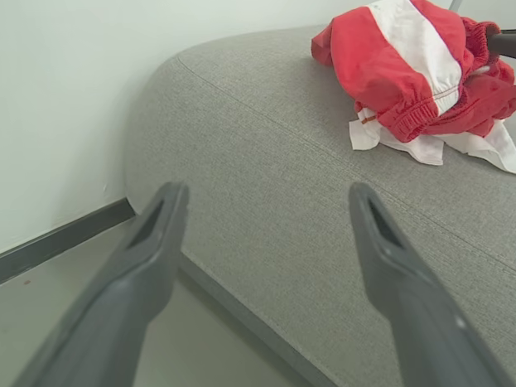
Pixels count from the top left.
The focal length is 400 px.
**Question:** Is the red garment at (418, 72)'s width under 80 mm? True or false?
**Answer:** false

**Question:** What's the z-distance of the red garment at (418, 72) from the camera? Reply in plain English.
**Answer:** Relative to the camera, the red garment at (418, 72) sits at a depth of 304 mm.

